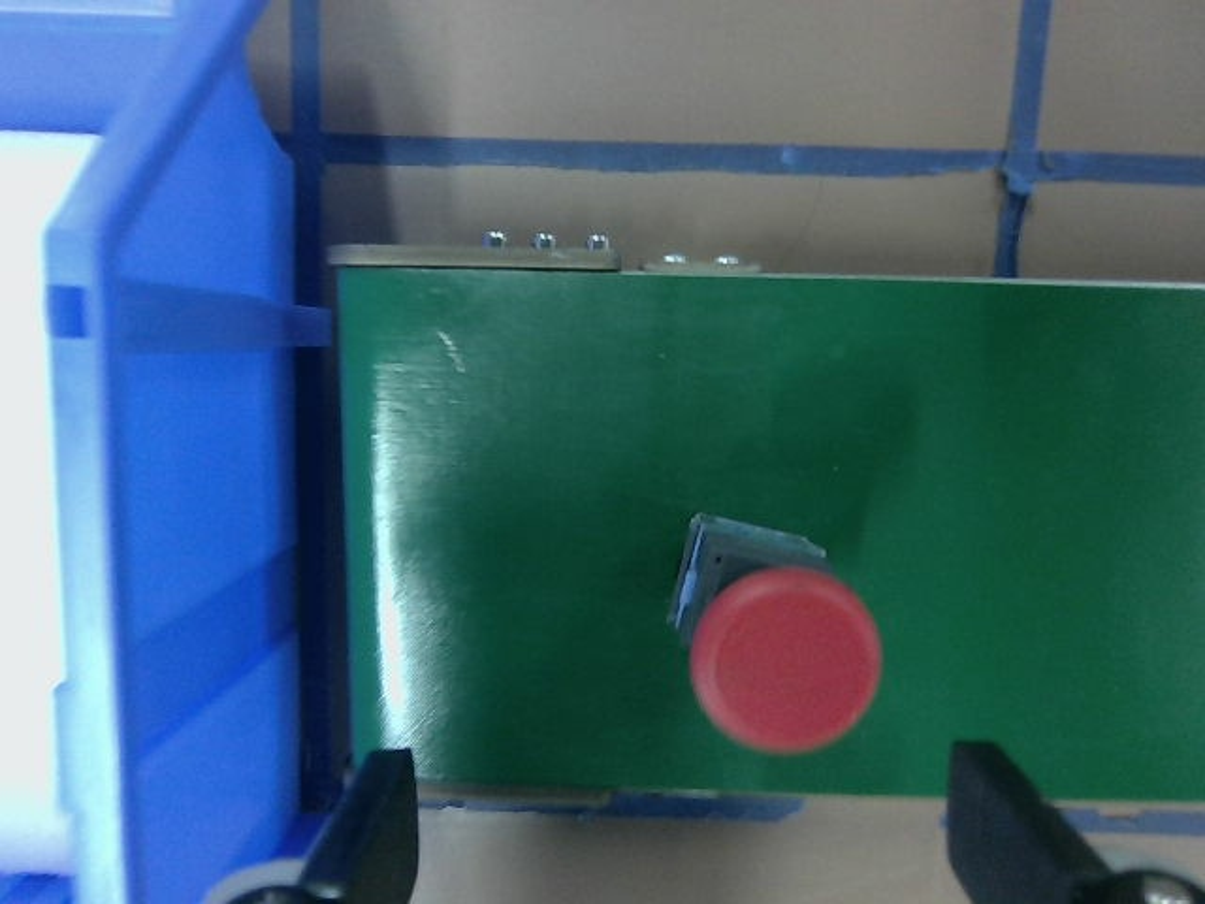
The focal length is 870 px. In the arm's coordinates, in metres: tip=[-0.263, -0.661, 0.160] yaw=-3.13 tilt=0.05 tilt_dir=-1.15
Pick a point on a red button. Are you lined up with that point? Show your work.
Red button: pixel (784, 648)
Where the gripper would land: (660, 637)
Error right in the image ≈ 0.025 m
Error up in the image ≈ 0.014 m
Image right, in the arm's axes = (cos(yaw), sin(yaw)) = (cos(-3.13), sin(-3.13)) = (-1.000, -0.012)
Image up, in the arm's axes = (-sin(yaw), cos(yaw)) = (0.012, -1.000)
Move = error right · image right + error up · image up = 0.025 · (-1.000, -0.012) + 0.014 · (0.012, -1.000) = (-0.025, -0.014) m
New position = tip + move = (-0.263, -0.661) + (-0.025, -0.014) = (-0.288, -0.675) m
Length of the move = √((-0.025)² + (-0.014)²) = 0.029 m
Lined up (within 0.02 m)? 0.029 ≥ 0.02, so no
